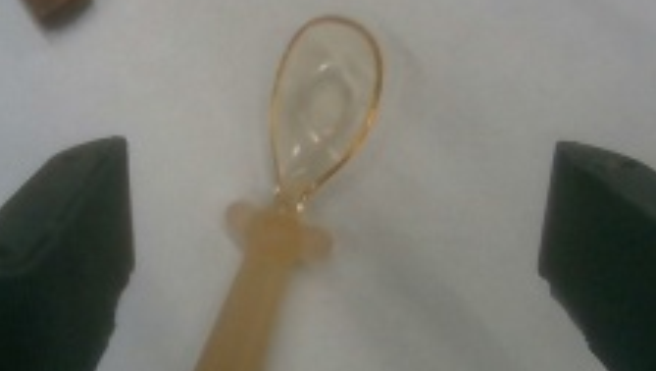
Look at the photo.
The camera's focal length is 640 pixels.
So how far away from us is point (469,292) in this picture, in centimetres?
Around 16.6 cm

Can you tell how far point (539,201) is from the camera, in centimetres?
Around 16.8 cm

i need the depth for point (569,222)
(in centimetres)
Around 9.2 cm

depth of point (225,257) relative to point (95,166), how much more
(in centimetres)
Around 8.0 cm

Please identify which of point (539,192) and point (645,245) is nearest the camera.
Point (645,245)

So how far is point (225,257) from point (95,166), in centimetres?
Around 8.2 cm

